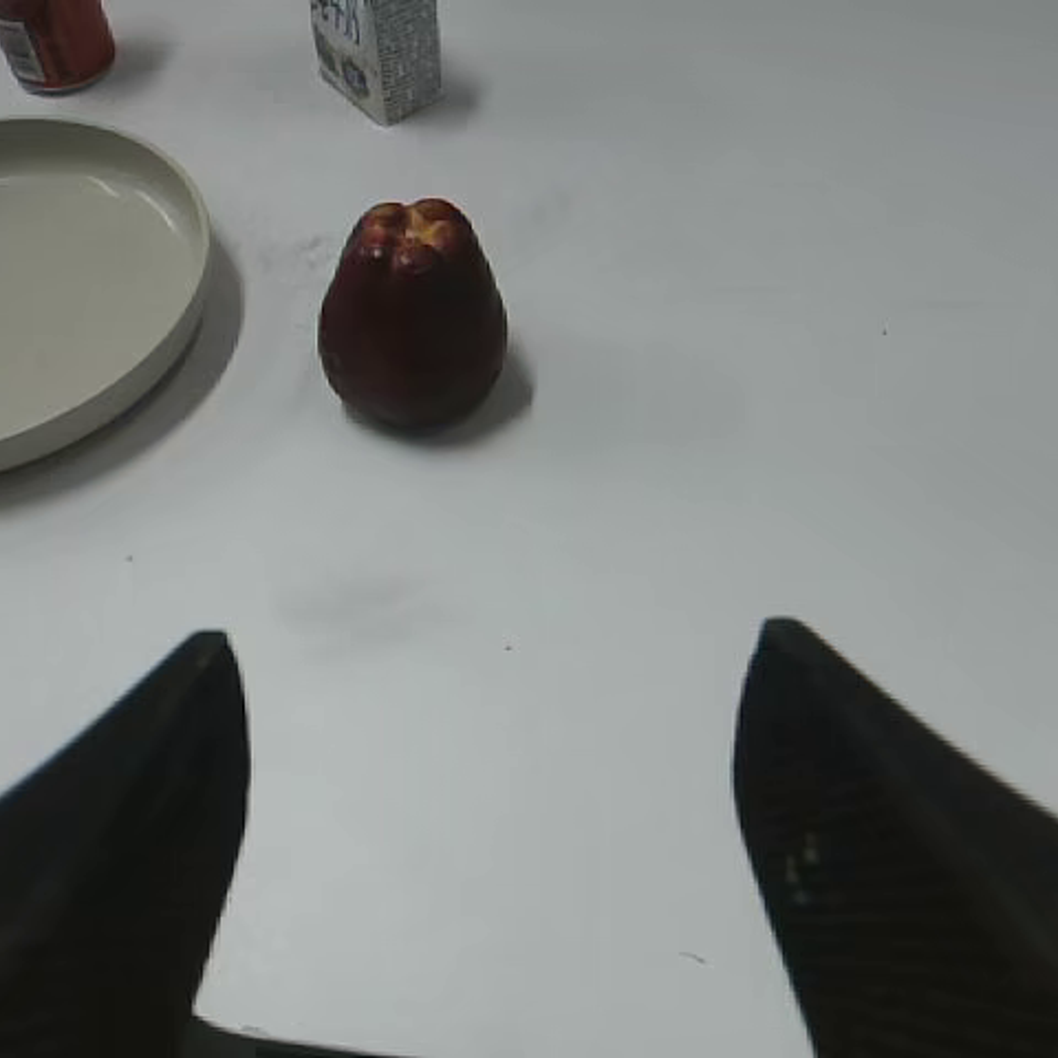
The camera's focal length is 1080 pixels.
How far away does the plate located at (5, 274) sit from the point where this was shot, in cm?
roughly 47.5 cm
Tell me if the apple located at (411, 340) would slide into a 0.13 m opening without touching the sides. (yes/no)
yes
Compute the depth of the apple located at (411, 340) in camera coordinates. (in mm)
roughly 374 mm
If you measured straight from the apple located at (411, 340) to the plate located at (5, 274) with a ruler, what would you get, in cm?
roughly 21.6 cm
